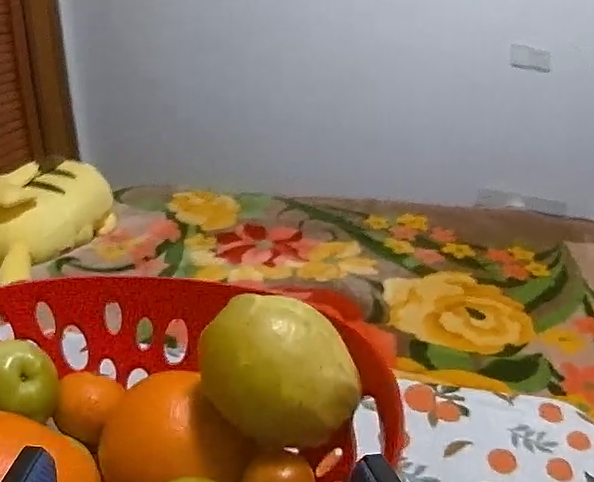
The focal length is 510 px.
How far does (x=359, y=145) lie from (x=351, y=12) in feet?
1.793

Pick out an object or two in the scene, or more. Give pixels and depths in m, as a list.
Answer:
- bed [465, 287]: 1.031 m

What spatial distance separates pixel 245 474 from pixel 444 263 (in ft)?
3.277

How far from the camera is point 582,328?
2.952ft

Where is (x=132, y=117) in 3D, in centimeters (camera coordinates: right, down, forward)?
(-72.3, -58.0, 219.4)

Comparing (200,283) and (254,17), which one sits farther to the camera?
(254,17)

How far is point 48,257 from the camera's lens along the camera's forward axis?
947 mm

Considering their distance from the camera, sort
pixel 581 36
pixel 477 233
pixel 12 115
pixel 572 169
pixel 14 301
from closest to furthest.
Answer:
pixel 14 301, pixel 12 115, pixel 477 233, pixel 581 36, pixel 572 169

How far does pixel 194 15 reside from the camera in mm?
1952

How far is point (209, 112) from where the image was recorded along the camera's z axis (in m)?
2.131

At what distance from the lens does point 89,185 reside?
112.0cm

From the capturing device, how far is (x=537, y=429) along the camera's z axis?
30.7 centimetres

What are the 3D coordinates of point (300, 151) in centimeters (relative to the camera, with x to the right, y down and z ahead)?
(2.1, -37.9, 214.2)

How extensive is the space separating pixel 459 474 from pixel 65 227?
95.8 centimetres

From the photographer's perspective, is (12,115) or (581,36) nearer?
(12,115)

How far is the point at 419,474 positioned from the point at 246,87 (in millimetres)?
1965

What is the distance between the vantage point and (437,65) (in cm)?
188.8

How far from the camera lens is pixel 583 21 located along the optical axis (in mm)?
1668
